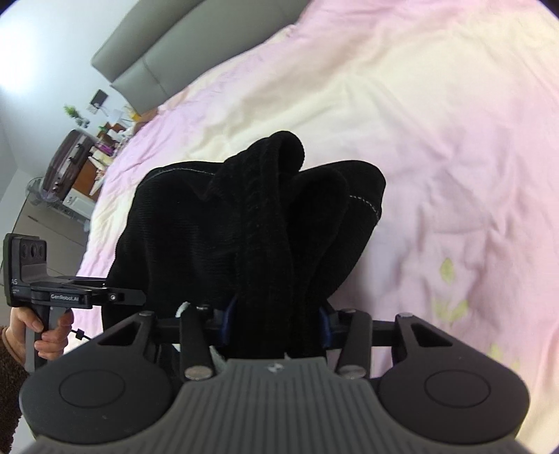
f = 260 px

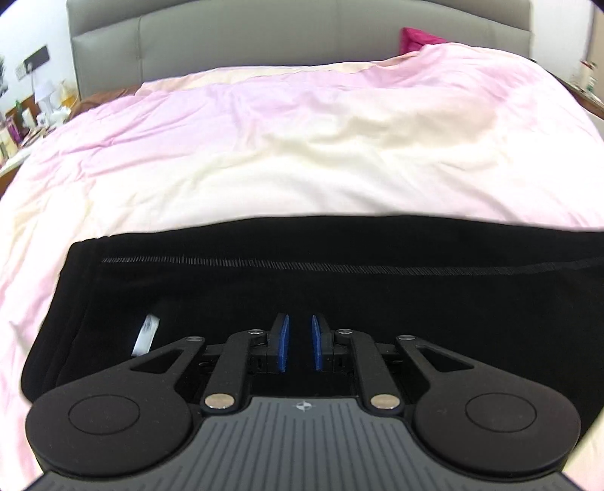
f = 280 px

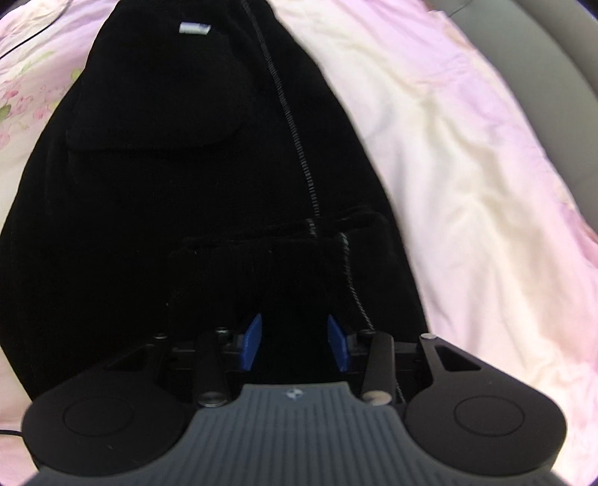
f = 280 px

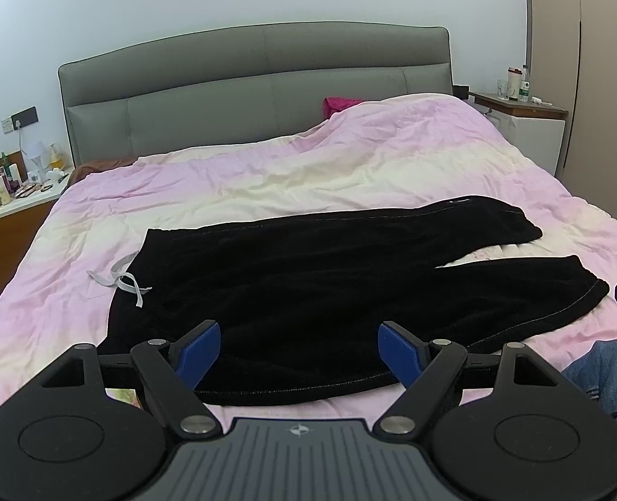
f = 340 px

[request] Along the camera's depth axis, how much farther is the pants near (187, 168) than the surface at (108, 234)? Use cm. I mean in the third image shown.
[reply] It's 2.5 centimetres farther away.
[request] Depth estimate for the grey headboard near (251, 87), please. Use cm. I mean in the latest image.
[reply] Roughly 128.5 centimetres.
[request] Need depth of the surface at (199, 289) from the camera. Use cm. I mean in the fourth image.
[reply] Close to 56.4 centimetres.
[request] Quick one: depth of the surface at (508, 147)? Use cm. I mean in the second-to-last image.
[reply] Close to 23.9 centimetres.
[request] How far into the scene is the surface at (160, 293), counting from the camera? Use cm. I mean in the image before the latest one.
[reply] It's 13.1 centimetres away.
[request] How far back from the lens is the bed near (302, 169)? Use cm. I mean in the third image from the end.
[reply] 31.7 centimetres or so.
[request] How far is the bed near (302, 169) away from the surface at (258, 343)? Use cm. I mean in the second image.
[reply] Around 25.3 centimetres.
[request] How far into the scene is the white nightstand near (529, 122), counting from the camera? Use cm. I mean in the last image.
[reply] Roughly 147.3 centimetres.
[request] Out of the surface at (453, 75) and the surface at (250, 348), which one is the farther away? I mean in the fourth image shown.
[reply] The surface at (453, 75) is the farther one.
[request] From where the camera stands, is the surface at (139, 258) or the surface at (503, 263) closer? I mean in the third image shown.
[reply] It's the surface at (139, 258).
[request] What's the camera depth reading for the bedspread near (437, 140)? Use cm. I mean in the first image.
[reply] 24.2 centimetres.
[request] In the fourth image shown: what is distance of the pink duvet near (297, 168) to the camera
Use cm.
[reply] Depth: 88.1 centimetres.
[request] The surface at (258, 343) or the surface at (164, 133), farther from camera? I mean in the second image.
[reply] I'd go with the surface at (164, 133).
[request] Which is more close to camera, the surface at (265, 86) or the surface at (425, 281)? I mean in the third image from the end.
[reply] Closer: the surface at (425, 281)
